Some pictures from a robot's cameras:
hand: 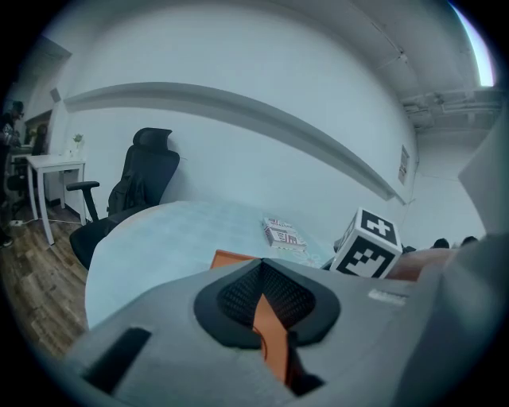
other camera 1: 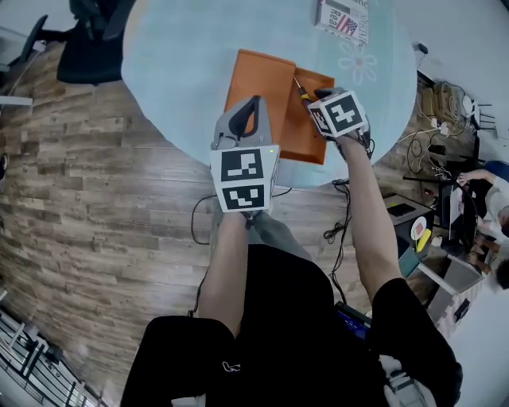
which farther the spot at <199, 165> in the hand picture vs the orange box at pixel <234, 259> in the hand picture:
spot at <199, 165> in the hand picture
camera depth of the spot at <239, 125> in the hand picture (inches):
31
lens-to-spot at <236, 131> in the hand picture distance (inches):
32
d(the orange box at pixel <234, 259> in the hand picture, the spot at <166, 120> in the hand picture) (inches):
43
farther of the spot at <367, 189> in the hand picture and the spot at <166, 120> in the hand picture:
spot at <367, 189> in the hand picture
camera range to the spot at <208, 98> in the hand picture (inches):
28
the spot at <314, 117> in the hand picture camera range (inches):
29
